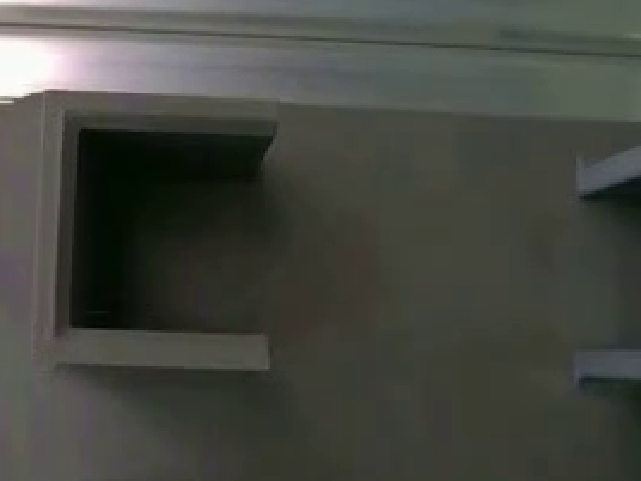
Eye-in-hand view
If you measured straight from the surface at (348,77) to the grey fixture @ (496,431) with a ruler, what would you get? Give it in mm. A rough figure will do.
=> The segment joining the surface at (348,77) and the grey fixture @ (496,431) has a length of 71 mm.
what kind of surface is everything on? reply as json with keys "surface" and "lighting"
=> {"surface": "plain flat grey surface", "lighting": "dim"}
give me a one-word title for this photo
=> fixture
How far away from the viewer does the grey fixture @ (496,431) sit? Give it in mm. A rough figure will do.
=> The depth of the grey fixture @ (496,431) is 176 mm.
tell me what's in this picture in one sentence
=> a dim view of a plain grey surface with a raised three-sided grey frame on the left, two grey prongs poking in from the right edge, and a shiny metallic strip along the top.
